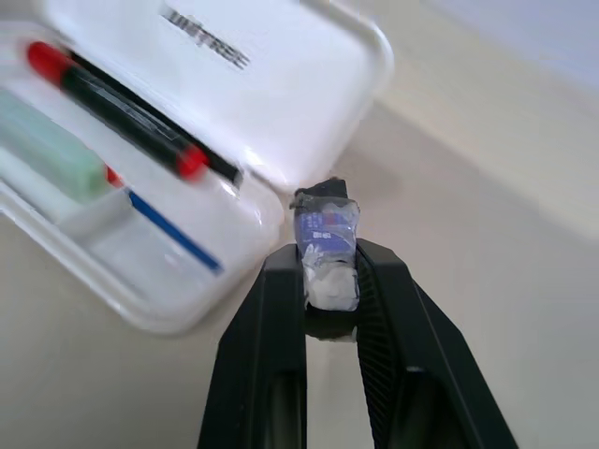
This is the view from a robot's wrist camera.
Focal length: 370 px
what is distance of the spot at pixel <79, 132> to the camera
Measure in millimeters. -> Around 201mm
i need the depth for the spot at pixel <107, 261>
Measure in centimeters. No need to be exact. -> Around 16cm
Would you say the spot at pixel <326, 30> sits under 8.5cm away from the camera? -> No
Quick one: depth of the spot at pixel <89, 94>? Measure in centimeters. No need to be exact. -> Around 21cm
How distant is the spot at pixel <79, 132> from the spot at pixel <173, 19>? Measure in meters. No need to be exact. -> Around 0.08m
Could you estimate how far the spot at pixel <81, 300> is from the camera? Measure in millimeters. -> Around 142mm
